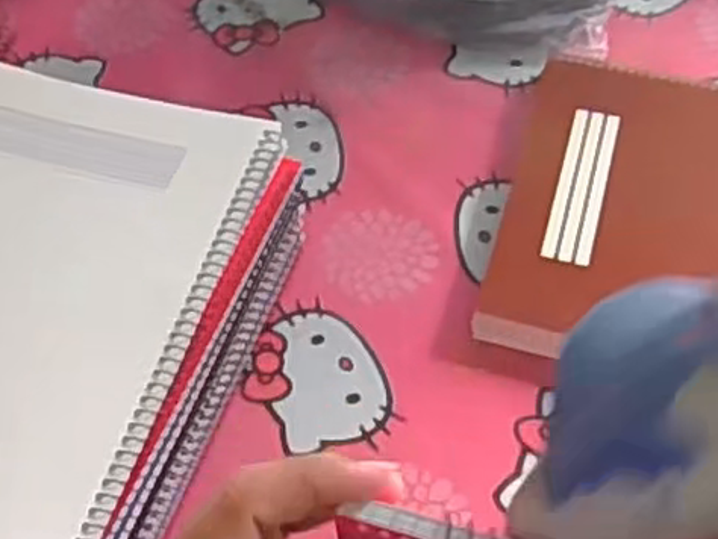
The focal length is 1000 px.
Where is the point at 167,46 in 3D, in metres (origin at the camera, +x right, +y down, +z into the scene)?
(-0.132, -0.155, 0.684)

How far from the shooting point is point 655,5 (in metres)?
0.688

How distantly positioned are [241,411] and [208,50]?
270mm

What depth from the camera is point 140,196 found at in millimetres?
505

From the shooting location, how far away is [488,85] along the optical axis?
0.653 meters

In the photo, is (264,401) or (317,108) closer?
(264,401)

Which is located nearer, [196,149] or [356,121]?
[196,149]

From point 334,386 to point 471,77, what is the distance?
24.1 cm

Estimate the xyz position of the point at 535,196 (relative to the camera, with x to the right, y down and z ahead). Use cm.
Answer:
(10.3, -4.4, 58.4)

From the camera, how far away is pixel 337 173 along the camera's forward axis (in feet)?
2.033

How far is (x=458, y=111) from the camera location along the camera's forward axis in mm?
642

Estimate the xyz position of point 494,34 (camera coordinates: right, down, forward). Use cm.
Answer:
(9.1, -15.8, 66.0)

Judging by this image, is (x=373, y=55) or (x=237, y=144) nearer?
(x=237, y=144)

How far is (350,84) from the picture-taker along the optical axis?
2.154 ft

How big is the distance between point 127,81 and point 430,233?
0.237 meters

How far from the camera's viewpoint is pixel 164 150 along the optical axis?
0.519m

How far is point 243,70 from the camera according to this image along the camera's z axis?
0.669 m

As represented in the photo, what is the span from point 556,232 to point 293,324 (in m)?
0.158

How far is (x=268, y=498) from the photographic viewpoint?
28.0cm

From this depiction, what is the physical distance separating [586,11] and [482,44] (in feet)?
0.242

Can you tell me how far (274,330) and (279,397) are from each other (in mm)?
39
